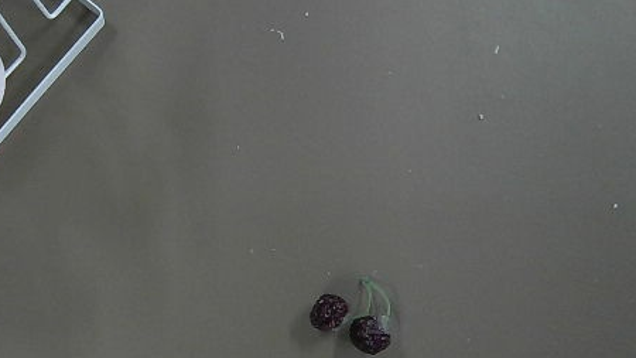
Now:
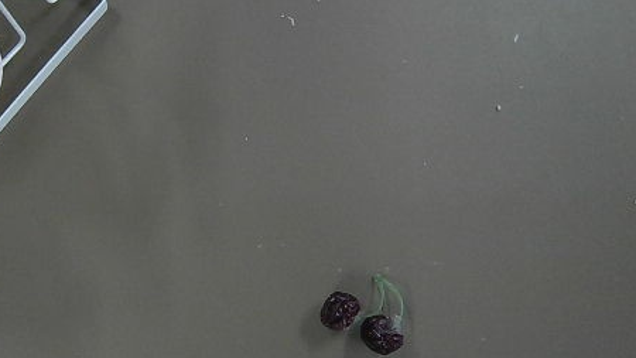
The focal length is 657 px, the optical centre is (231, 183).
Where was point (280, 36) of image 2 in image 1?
[270, 49]
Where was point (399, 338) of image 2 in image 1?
[386, 338]
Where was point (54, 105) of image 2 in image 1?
[53, 116]
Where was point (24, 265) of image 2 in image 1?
[24, 270]
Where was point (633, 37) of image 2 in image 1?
[610, 48]
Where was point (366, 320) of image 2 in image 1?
[354, 321]
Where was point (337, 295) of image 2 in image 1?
[325, 297]
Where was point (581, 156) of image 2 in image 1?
[561, 162]
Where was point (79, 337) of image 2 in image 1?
[78, 339]
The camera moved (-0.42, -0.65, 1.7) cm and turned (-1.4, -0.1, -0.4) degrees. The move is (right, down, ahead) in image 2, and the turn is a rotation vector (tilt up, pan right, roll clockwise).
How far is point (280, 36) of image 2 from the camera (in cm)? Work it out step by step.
Match in image 1: (270, 49)
Lens distortion: small
Corrected for the turn = (270, 49) rotated by (1.4, 0.1, 0.4) degrees = (272, 32)
Shift in x = 272 − 280 = -8 px, too small to triangulate
Depth ≈ 46.0 cm
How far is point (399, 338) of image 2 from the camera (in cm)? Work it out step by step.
Match in image 1: (386, 338)
Lens distortion: small
Corrected for the turn = (386, 338) rotated by (1.4, 0.1, 0.4) degrees = (385, 322)
Shift in y = 322 − 338 = -16 px
Pixels from centre = 322 − 183 = 139 px
Depth = (focal length × move down − pixels from centre × move ahead) / shift = (657 × (-0.65) − 139 × 1.7) / (-16) = (-427.05 − 236.3) / (-16) = -663.35 / (-16) = 41.5 cm
